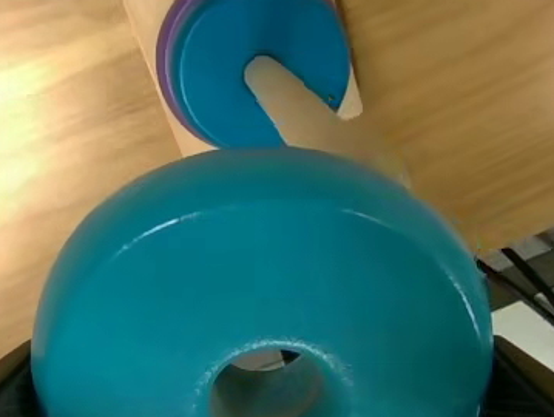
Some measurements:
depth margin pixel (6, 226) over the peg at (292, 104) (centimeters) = 10.9
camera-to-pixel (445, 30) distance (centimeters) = 28.6
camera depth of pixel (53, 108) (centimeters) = 26.6
